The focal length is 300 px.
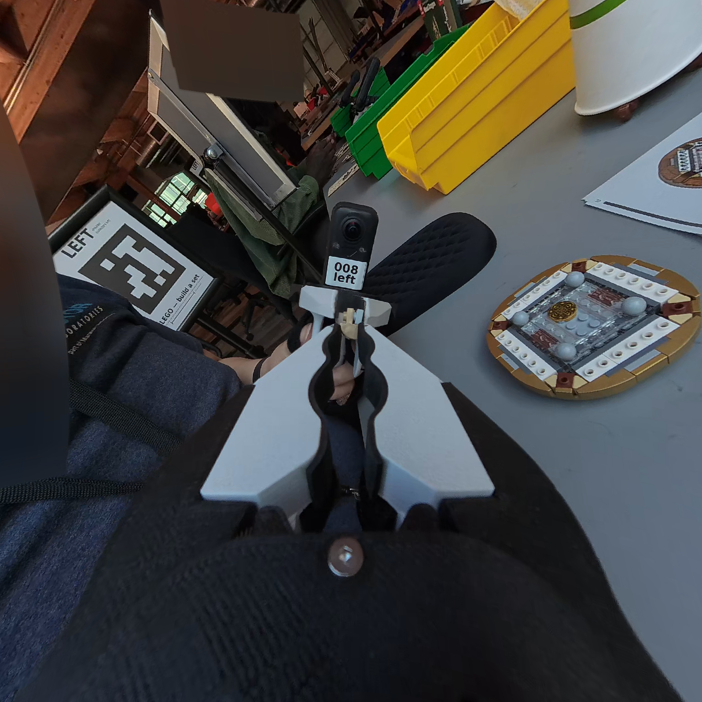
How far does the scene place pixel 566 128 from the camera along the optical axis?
329 millimetres

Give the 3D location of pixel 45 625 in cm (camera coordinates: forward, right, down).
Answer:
(13.7, -14.2, 12.7)

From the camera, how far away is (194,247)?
1.10 metres

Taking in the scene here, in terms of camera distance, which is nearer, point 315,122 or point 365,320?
point 365,320

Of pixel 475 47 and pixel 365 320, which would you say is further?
pixel 475 47

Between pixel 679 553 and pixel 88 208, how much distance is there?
0.95m

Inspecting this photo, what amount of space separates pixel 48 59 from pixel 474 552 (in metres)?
6.01

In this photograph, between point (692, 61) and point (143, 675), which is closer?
point (143, 675)

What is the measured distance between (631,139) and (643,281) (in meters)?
0.19

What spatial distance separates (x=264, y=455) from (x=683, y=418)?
0.638 feet

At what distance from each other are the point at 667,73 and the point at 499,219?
155mm

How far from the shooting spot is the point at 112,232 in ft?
2.17

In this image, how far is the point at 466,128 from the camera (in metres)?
0.37

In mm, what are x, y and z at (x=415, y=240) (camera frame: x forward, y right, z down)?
(367, 80, -138)

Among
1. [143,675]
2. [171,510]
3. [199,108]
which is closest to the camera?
[143,675]

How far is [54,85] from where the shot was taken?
361.5 centimetres

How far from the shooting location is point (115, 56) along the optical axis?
3558mm

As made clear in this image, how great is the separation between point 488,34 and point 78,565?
76.5 cm

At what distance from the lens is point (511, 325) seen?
0.22m

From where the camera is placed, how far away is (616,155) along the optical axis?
260 mm

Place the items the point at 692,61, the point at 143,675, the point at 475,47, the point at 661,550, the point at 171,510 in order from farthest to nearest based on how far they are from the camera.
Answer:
the point at 475,47, the point at 692,61, the point at 661,550, the point at 171,510, the point at 143,675

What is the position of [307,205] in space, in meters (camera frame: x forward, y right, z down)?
(1.025, -0.150, -0.508)

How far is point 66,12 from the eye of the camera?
128.37 inches
